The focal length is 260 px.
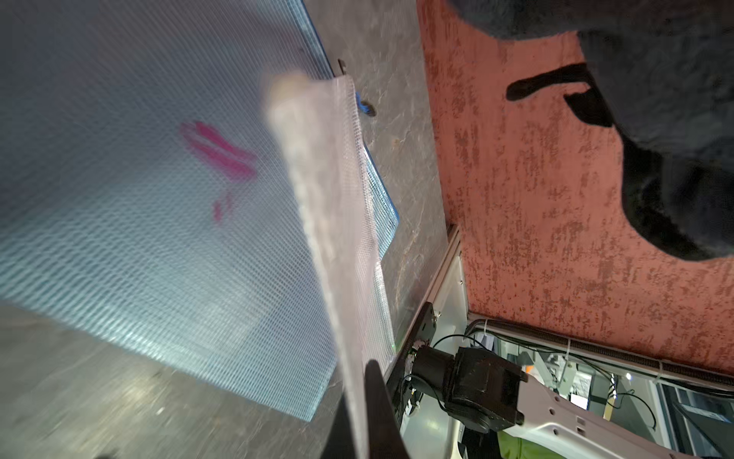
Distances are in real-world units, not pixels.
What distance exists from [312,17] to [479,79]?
0.330 metres

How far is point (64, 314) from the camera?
0.116 m

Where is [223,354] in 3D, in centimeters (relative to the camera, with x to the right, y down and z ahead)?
(-9.6, 8.1, 17.5)

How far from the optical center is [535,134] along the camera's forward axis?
438 mm

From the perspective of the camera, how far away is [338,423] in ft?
0.219

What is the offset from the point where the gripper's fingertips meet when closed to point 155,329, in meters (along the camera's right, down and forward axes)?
(-0.117, 0.003, 0.048)

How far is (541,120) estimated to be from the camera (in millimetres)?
424

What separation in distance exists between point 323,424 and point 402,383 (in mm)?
154

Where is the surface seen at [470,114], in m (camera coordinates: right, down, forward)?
(0.194, -0.195, 0.472)

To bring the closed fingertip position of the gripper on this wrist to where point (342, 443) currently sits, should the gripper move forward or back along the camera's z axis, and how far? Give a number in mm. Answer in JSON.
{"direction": "back", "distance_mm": 34}

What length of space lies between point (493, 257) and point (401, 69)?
1.474 feet

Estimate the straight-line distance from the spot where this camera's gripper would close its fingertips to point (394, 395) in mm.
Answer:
327

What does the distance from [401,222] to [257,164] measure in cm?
23.3

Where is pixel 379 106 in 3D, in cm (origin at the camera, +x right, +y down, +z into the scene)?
(1.8, -13.8, 31.4)

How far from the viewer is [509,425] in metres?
0.302

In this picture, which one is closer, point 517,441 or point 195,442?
point 195,442

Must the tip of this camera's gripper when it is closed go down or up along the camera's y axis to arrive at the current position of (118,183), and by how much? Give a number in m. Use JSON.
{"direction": "up", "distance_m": 0.071}

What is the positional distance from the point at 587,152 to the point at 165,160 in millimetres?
550

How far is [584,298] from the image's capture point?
54.4cm

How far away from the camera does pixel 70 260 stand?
0.116 m

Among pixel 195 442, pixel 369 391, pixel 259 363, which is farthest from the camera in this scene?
pixel 259 363

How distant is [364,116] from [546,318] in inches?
24.97

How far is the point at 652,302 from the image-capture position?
0.482 metres

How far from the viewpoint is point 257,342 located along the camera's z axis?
0.196 meters

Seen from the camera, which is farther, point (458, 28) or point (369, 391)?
point (458, 28)

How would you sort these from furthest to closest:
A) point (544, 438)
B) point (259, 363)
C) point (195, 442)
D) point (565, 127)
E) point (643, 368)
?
point (643, 368) > point (565, 127) > point (544, 438) > point (259, 363) > point (195, 442)

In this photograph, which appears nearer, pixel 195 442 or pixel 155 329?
pixel 155 329
